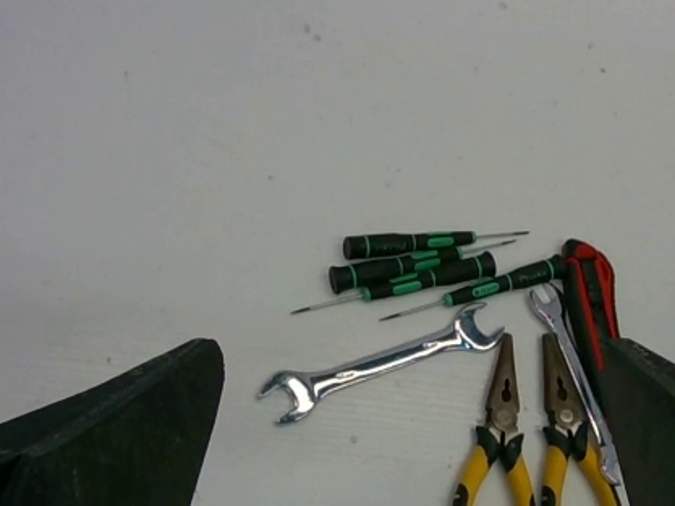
- To wedge a folded napkin into the gap between the wrench at x=306, y=387 and the stubby green screwdriver at x=533, y=274, which side of the stubby green screwdriver at x=533, y=274 should it go against, from the camera's view: left or right?
- left
- Of the two ends of the x-interval covering the pliers at x=497, y=442 and the wrench at x=306, y=387, which, left or right, is set by the wrench at x=306, y=387?
- left
- As the camera sees it, are both 'the gripper isn't right of the stubby green screwdriver at x=533, y=274' and 'the stubby green screwdriver at x=533, y=274 isn't left of the gripper' true?
- yes
- Suppose a toy car drives from the pliers at x=497, y=442 straight to the photo's left side. Does it have to cross the middle of the photo?
- yes
- If a scanner read this picture from top to bottom, which of the wrench at x=306, y=387 or the stubby green screwdriver at x=533, y=274 would get scanned first?
- the stubby green screwdriver
